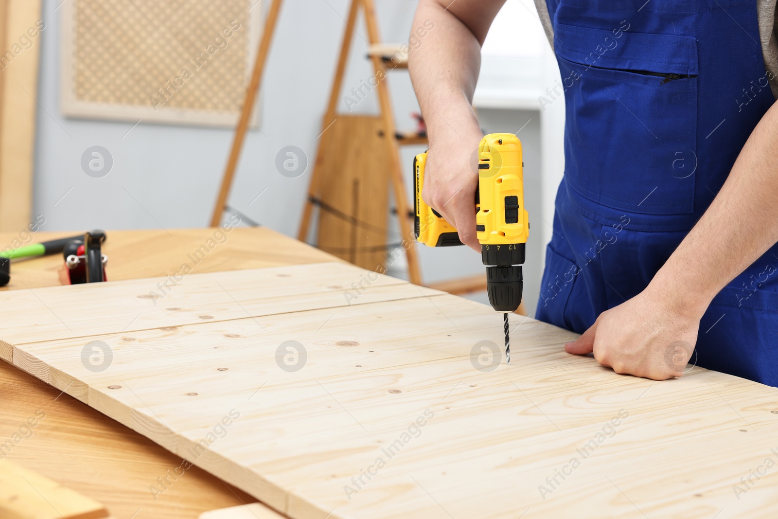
proximity winner the pocket zipper vs the red and black tool near (85, 260): The pocket zipper.
the yellow electric drill actual length: 25 cm.
the drill chuck near (504, 275) width (real): 4 cm.
the overall chest pocket_width: 15 cm.
depth of the drill bit: 118 cm.
longest extent of the drill chuck near (504, 275): 7 cm.
